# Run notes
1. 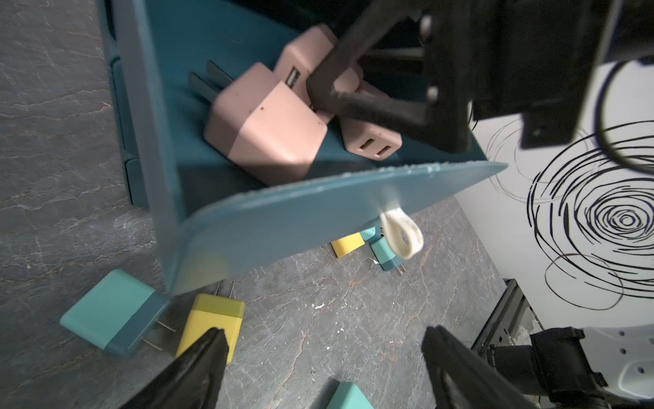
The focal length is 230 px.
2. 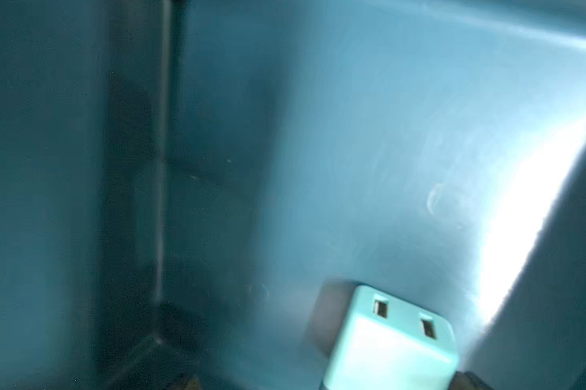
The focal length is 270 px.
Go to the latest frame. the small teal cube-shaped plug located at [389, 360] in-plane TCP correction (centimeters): right by 2.2, then up by 1.1
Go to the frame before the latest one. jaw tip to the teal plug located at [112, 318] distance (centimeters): 15.7
